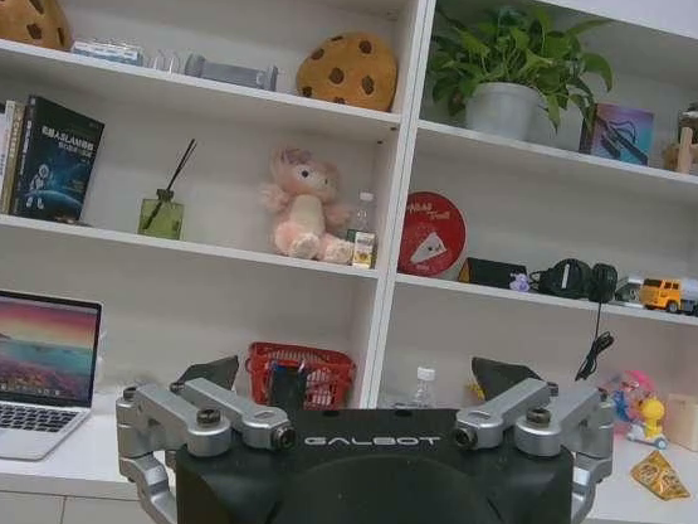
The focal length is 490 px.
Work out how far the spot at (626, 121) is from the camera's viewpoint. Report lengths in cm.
approx. 128.5 cm

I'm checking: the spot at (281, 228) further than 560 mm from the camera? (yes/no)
yes

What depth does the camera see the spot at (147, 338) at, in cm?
approx. 123.3 cm

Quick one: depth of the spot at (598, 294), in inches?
approx. 47.9 in

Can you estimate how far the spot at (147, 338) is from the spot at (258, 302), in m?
approx. 0.292 m

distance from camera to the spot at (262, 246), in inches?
approx. 50.3 in

